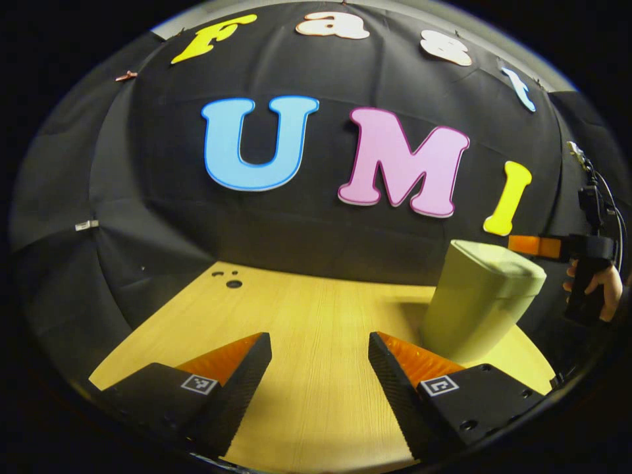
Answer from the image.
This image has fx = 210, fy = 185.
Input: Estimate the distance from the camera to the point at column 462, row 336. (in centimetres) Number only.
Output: 30.0
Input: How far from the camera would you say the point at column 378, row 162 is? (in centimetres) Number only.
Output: 52.1
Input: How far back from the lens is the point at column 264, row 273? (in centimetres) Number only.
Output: 73.0
